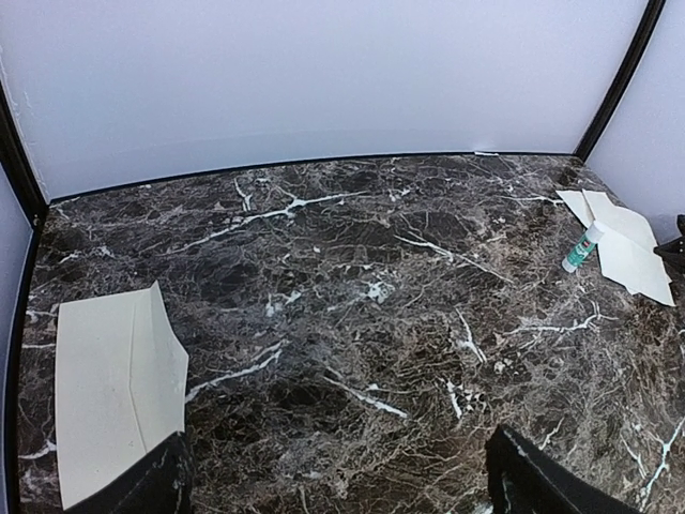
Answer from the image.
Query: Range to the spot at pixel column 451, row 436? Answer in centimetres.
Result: 30.1 cm
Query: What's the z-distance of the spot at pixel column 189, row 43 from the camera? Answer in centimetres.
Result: 37.1 cm
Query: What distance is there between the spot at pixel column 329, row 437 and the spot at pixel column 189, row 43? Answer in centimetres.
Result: 45.5 cm
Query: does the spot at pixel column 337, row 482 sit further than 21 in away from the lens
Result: nope
